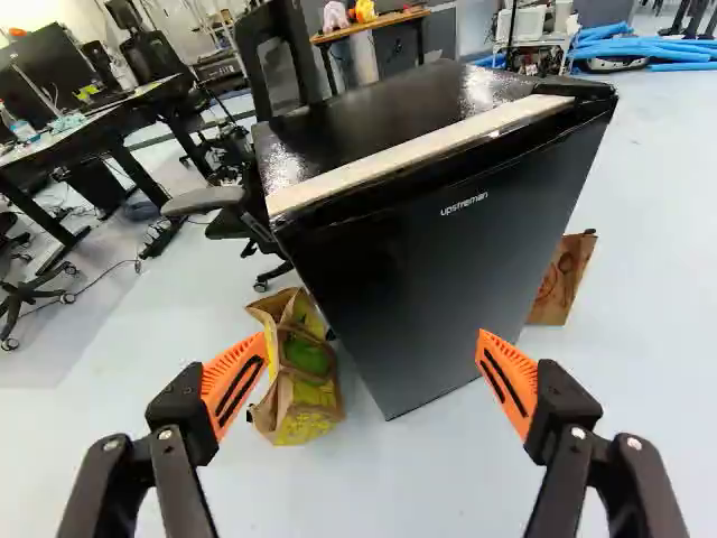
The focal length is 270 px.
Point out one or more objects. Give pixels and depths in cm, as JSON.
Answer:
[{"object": "floor", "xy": [387, 488], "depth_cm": 75.9}, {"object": "yellow bag", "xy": [305, 387], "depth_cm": 83.0}, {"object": "brown bag", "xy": [562, 278], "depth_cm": 89.8}]

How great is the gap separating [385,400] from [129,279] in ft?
6.366

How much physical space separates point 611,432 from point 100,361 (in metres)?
2.114

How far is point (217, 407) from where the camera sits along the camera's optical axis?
0.125 meters

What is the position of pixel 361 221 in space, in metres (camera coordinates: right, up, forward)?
(-0.010, 0.068, 0.311)

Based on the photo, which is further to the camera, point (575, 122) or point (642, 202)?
point (642, 202)

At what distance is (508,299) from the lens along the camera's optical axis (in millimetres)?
584

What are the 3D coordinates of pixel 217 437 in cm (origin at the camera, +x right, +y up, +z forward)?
(-7.2, -7.4, 12.5)

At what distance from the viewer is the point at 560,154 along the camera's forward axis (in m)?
0.354

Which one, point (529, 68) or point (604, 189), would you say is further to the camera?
point (529, 68)

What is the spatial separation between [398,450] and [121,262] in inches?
89.26

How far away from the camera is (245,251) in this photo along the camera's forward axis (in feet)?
3.572

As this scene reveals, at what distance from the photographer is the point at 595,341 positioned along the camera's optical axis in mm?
908

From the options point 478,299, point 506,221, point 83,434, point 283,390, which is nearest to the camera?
point 506,221

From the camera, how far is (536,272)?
55.2cm

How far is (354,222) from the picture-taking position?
309 mm

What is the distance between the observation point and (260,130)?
1.711ft

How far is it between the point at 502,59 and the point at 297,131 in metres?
2.690
